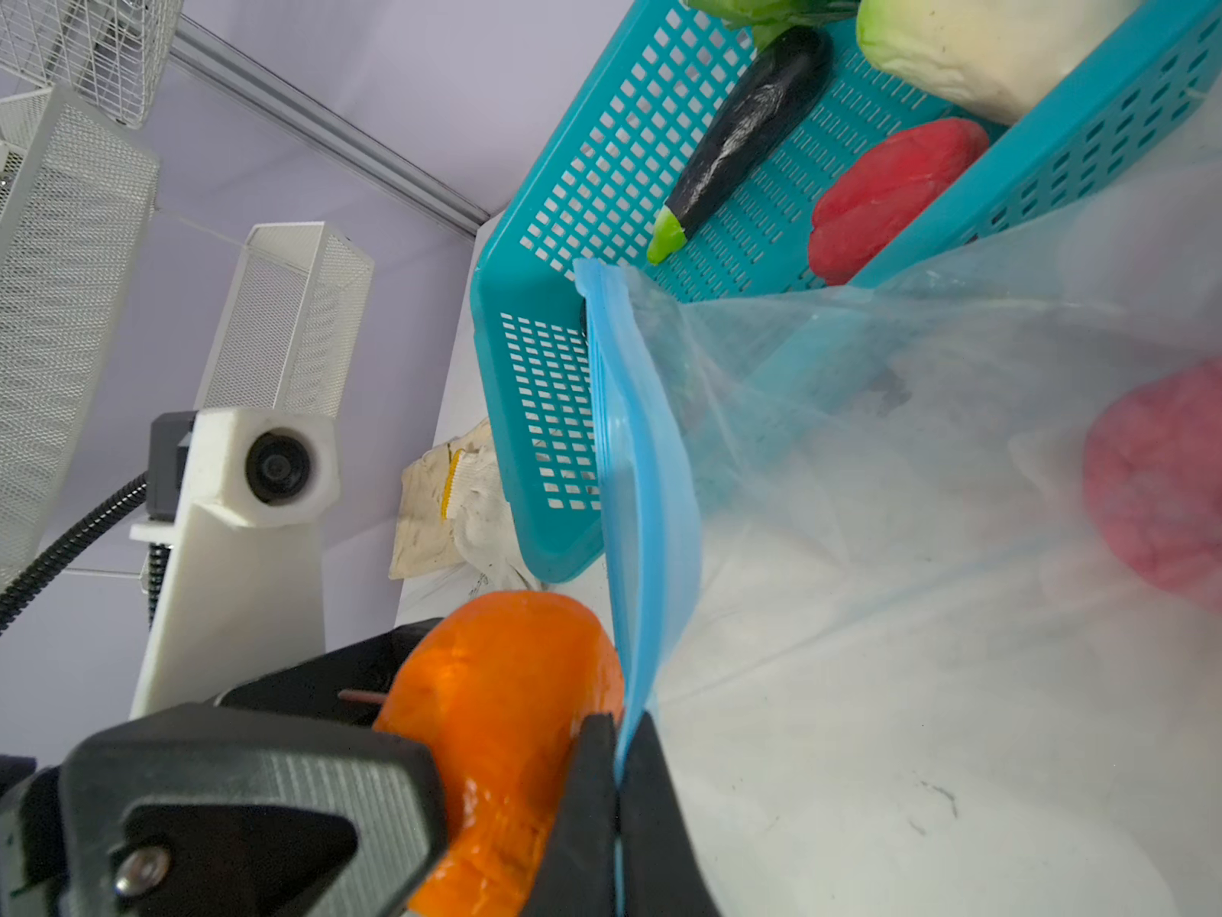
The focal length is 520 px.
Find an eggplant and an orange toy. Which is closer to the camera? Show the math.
Eggplant: at (776, 93), depth ≈ 30.4 cm
Orange toy: at (511, 670), depth ≈ 9.5 cm
Depths: 9.5 < 30.4
Closer to the camera: orange toy
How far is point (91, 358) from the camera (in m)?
0.40
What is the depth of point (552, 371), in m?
0.36
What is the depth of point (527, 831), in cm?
8.6
